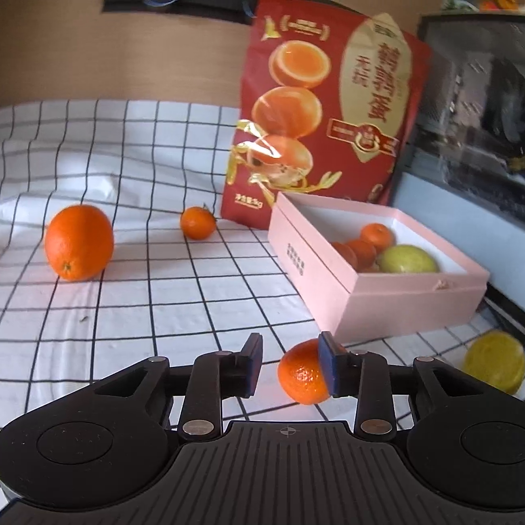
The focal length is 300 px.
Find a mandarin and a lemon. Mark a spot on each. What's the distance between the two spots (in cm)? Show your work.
Mandarin: at (197, 219), depth ≈ 35.0 cm
Lemon: at (495, 358), depth ≈ 18.7 cm
Gap in the image plane ≈ 29.9 cm
Depth gap = 35.0 - 18.7 = 16.3 cm
Total distance = √(gap in the image plane² + depth gap²) = √(29.9² + 16.3²) = 34.1 cm
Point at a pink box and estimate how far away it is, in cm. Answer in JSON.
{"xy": [358, 307], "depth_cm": 23.1}
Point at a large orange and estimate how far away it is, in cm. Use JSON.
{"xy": [78, 243], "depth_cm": 20.7}
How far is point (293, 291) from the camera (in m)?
0.306
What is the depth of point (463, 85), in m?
0.338
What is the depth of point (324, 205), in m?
0.399
